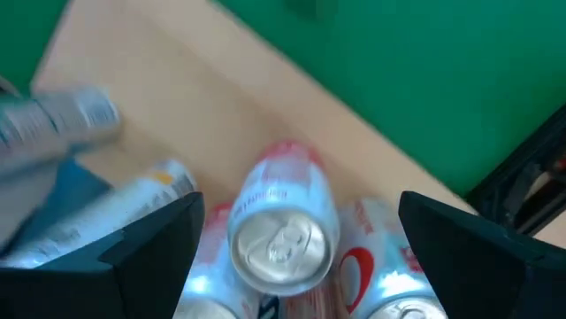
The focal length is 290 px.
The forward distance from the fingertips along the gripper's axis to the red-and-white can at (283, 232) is 3.1 centimetres.
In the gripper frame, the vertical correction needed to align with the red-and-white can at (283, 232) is 3.2 centimetres down.
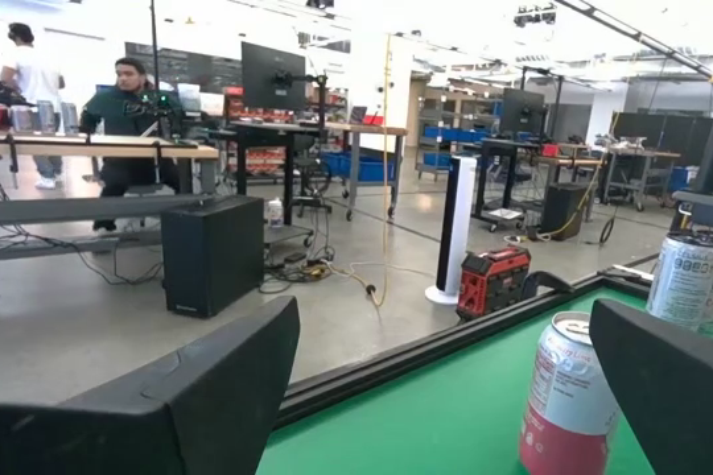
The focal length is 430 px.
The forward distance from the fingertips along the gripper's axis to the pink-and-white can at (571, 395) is 13.5 centimetres.
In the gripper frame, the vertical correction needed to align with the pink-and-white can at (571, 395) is 13.7 centimetres down.
